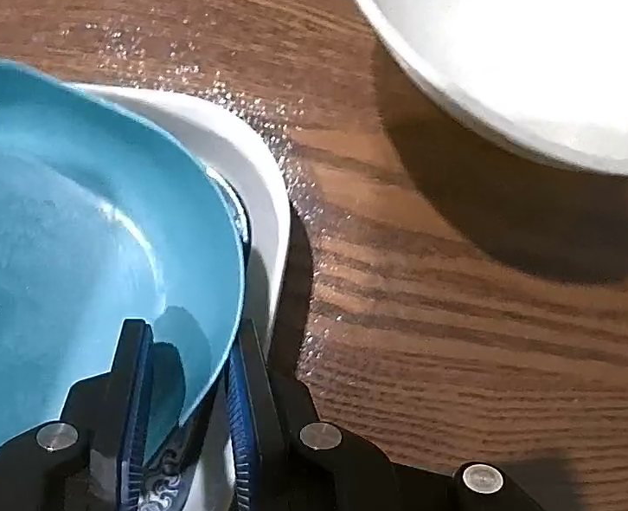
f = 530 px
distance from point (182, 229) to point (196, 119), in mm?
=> 37 mm
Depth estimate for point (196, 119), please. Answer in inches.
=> 5.8 in
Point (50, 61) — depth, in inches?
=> 7.1 in
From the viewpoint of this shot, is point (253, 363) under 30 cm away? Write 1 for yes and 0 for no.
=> 1
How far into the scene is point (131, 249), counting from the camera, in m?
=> 0.133 m
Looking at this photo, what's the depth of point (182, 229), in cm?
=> 12.8 cm
